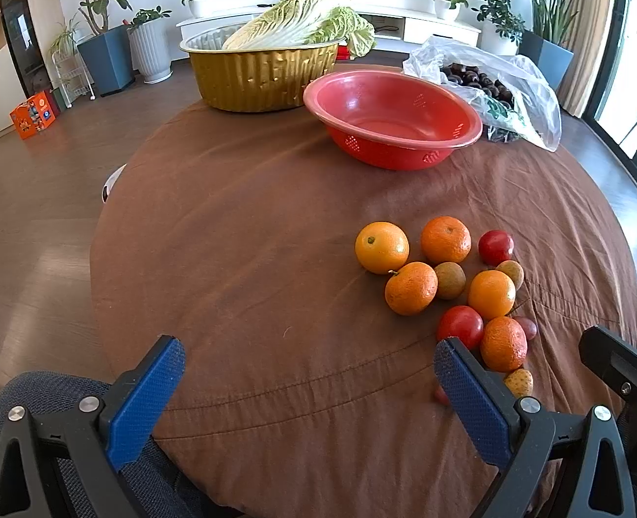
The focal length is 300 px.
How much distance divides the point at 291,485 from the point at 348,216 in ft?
0.682

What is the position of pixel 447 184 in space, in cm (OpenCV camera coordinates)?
(13.5, -7.7, 28.8)

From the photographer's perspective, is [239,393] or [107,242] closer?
[239,393]

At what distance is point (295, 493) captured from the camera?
0.133 meters

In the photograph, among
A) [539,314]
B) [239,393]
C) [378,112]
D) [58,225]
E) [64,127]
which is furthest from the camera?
[64,127]

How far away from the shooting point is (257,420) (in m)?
0.159

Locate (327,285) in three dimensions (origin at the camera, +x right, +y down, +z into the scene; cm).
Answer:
(0.7, 1.8, 21.6)

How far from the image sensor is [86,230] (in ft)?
3.029

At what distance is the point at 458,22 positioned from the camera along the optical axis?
1.455m

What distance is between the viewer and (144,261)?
0.227 meters

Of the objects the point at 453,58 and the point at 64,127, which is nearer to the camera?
the point at 453,58

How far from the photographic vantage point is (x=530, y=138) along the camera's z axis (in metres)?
0.328

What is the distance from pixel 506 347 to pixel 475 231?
0.411 feet

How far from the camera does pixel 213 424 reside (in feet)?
0.509

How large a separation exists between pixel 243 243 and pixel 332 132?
144 mm

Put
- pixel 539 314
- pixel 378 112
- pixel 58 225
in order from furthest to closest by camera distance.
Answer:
pixel 58 225, pixel 378 112, pixel 539 314

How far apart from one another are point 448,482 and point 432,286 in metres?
0.127

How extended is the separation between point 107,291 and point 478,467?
30.3cm

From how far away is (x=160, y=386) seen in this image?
85mm

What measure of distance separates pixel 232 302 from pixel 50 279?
3.596 ft

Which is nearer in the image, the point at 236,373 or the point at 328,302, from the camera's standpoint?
the point at 236,373

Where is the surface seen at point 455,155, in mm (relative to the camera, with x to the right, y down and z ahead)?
(165, -123, 322)

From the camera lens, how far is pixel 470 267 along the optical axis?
0.226 m
